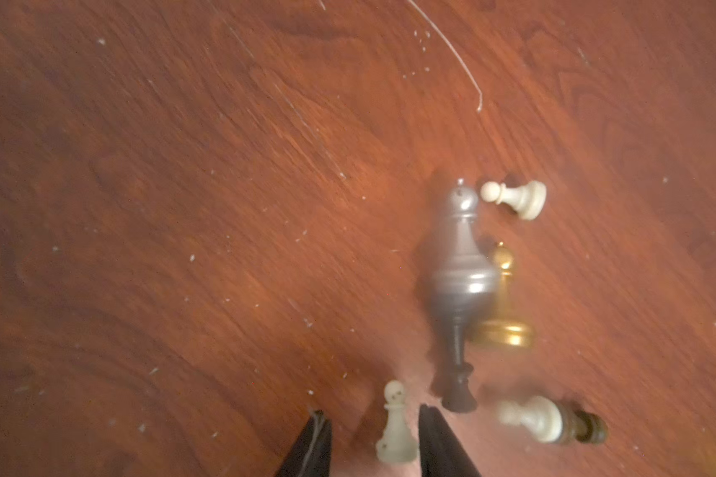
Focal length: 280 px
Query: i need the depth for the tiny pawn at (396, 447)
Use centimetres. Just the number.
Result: 11.0
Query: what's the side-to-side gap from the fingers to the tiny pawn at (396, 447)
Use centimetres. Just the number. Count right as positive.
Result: 0.7
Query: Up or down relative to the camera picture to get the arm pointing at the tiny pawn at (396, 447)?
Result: down
